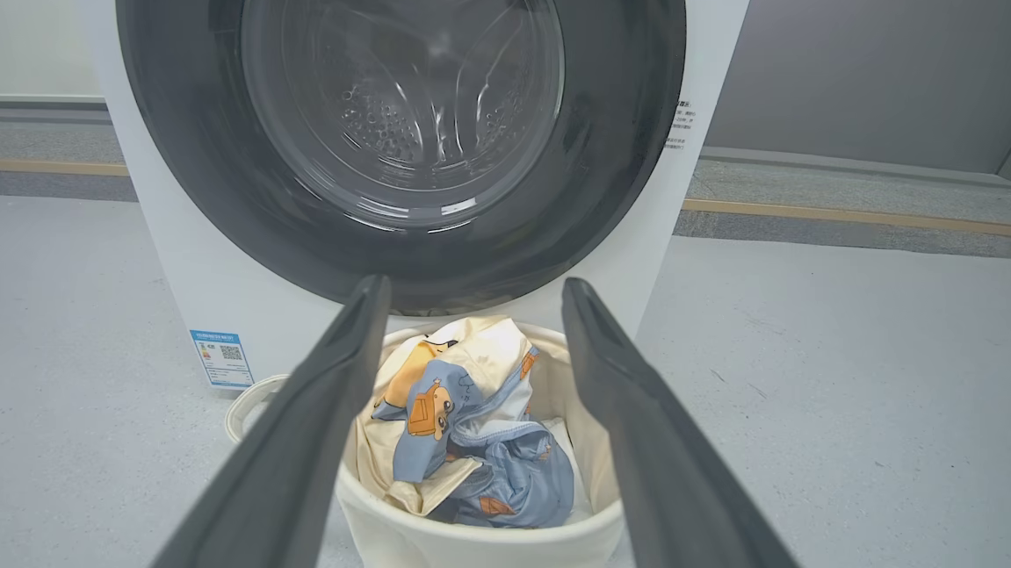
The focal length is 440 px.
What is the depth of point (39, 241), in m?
1.000
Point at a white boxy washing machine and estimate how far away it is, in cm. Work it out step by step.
Location: (411, 108)
Endpoints: (126, 161), (695, 161)
Apparent span = 695 - 126 = 569 px
True span: about 59.0 cm
Distance from the camera = focal length * true span / apparent span = 440 * 59.0 / 569 = 45.6 cm
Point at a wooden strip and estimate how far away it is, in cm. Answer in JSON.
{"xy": [696, 204], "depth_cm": 118.4}
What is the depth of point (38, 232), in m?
1.031
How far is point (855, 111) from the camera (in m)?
1.368
